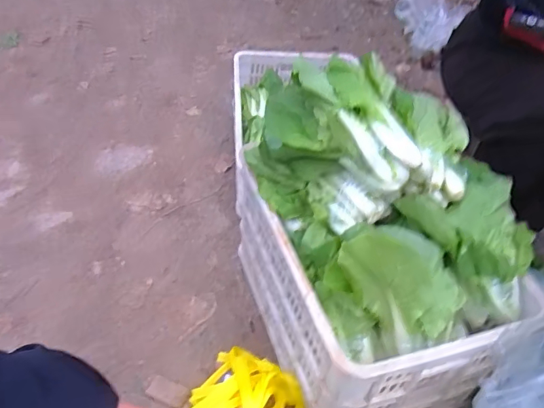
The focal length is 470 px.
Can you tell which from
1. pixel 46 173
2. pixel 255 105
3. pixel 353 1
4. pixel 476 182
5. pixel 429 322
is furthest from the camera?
pixel 353 1

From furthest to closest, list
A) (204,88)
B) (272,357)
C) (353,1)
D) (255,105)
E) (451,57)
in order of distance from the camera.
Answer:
(353,1) → (204,88) → (255,105) → (451,57) → (272,357)

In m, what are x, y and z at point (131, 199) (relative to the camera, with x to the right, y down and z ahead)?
(-0.376, -0.012, 1.228)

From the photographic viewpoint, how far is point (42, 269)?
1.043 meters

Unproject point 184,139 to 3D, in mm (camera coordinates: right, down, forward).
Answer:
(-275, -201, 1442)

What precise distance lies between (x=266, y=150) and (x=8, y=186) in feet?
2.558

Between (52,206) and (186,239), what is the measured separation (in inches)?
14.36

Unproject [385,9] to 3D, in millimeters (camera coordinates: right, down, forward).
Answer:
(560, -963, 2367)

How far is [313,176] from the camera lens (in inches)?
31.16

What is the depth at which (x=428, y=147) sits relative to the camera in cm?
78.8

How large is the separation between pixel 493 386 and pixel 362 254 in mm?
277

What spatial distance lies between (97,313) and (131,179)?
0.413m

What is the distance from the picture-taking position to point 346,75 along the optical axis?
29.60 inches

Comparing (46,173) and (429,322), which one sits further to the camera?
(46,173)

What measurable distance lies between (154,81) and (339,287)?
46.44 inches

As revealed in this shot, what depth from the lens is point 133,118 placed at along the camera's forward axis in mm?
1508

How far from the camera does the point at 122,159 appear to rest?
1.301 metres

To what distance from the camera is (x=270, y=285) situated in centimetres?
91.4

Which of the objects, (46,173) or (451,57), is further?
(46,173)

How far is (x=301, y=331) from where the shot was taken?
2.561ft

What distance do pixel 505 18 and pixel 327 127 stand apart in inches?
18.48

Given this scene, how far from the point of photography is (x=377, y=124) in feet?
2.320

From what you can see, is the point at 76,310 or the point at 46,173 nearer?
the point at 76,310
